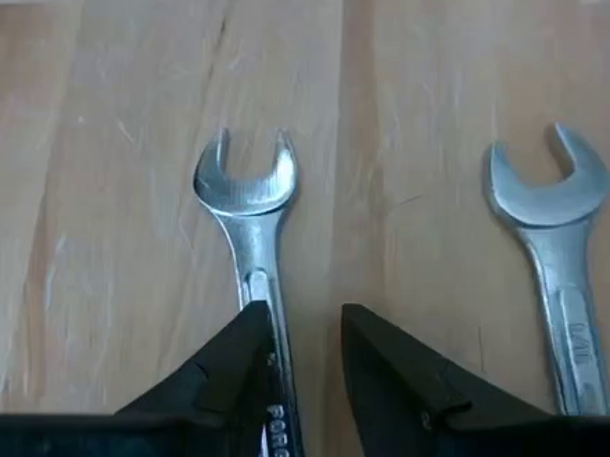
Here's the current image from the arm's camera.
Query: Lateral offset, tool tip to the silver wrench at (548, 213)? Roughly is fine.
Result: right: 5 centimetres
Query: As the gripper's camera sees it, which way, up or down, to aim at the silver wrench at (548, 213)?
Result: up
